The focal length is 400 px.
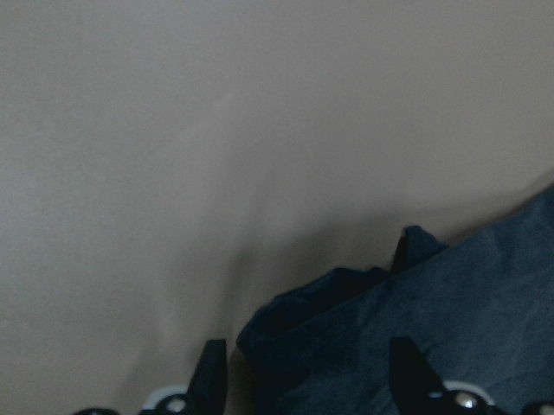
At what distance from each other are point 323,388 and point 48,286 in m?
0.13

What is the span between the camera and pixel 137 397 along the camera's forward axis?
16.9 centimetres

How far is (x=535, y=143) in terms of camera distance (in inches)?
11.99

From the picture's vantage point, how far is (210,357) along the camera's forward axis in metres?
0.13

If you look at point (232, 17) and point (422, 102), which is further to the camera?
point (422, 102)

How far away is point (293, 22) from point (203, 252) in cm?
13.2

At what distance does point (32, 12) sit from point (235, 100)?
0.09 metres

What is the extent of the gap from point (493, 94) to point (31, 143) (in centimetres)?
29.2

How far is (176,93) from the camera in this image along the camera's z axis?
193mm

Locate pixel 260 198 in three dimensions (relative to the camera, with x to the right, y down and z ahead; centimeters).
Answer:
(-0.8, -0.6, 20.3)

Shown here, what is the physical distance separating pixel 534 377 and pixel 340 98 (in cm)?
20.1

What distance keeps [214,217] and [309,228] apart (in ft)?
0.17

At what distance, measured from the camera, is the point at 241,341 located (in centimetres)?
18.8

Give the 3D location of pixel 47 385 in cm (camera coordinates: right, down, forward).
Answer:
(-8.9, 6.8, 15.5)

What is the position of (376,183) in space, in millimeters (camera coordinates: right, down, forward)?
(58, -15, 234)

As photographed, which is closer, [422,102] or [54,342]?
[54,342]

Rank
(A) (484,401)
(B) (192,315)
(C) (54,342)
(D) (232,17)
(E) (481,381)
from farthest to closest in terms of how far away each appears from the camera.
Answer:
(E) (481,381) → (D) (232,17) → (B) (192,315) → (C) (54,342) → (A) (484,401)

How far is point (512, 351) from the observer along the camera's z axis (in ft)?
0.78

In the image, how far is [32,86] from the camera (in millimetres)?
169

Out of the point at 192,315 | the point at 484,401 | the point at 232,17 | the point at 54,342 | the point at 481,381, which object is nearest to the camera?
the point at 484,401

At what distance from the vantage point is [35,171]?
6.49 inches

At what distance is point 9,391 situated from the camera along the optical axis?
0.15m

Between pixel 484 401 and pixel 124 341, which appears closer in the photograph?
pixel 484 401
